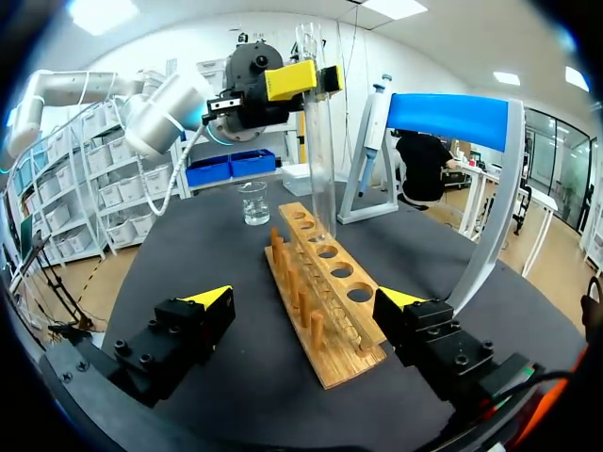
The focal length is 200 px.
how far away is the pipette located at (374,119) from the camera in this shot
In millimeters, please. 283 mm
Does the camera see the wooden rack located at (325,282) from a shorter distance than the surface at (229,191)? Yep
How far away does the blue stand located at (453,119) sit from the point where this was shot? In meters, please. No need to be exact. 0.18 m
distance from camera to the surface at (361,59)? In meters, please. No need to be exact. 2.07 m
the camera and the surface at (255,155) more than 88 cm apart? Yep
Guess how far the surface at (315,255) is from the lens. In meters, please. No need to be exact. 0.19 m
